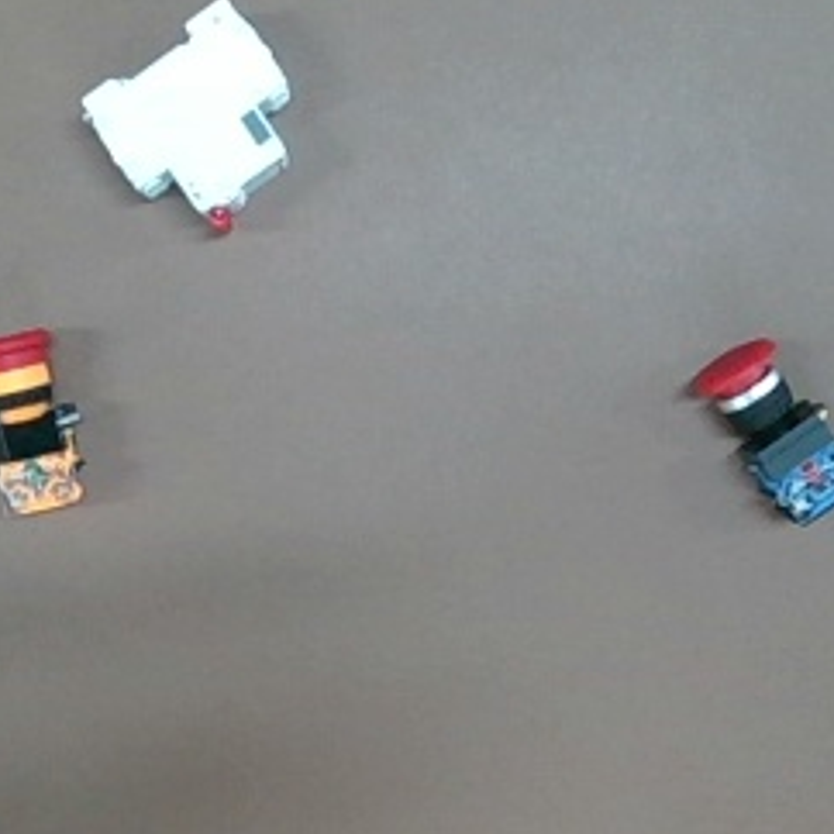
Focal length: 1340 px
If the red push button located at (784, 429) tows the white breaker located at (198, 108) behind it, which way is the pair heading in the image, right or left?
Right
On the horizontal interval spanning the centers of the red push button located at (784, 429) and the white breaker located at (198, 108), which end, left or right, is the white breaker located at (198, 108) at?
Left
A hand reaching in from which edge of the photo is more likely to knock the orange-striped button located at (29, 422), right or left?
Left
